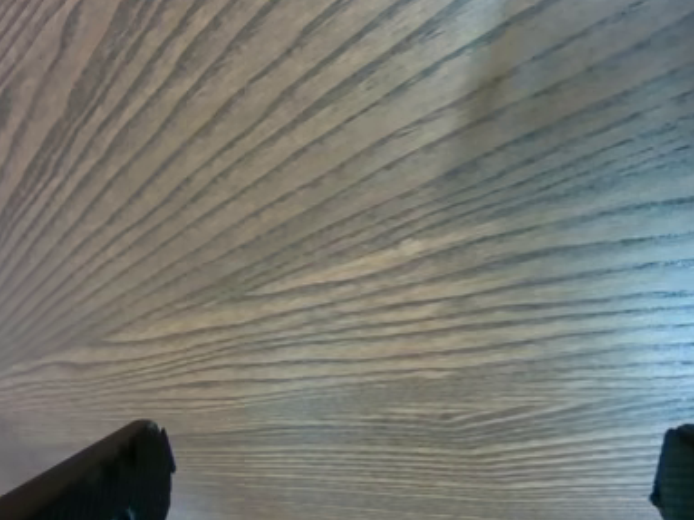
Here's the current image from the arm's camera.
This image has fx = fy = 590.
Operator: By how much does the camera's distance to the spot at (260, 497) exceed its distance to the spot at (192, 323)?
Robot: Behind the spot at (192, 323), at a greater camera distance, sits the spot at (260, 497), by 0.072 m.
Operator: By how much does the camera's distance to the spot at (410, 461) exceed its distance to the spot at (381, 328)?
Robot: Behind the spot at (381, 328), at a greater camera distance, sits the spot at (410, 461), by 0.039 m.
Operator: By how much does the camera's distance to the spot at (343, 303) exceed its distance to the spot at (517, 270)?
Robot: Behind the spot at (517, 270), at a greater camera distance, sits the spot at (343, 303), by 0.049 m.
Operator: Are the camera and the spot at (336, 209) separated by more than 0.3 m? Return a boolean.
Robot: false
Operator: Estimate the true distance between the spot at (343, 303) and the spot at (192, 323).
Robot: The segment joining the spot at (343, 303) and the spot at (192, 323) has a length of 0.095 m.
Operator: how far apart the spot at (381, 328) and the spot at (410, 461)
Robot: The distance separating the spot at (381, 328) and the spot at (410, 461) is roughly 0.075 m.
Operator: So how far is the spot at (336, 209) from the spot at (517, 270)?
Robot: The actual distance between the spot at (336, 209) and the spot at (517, 270) is close to 0.063 m.
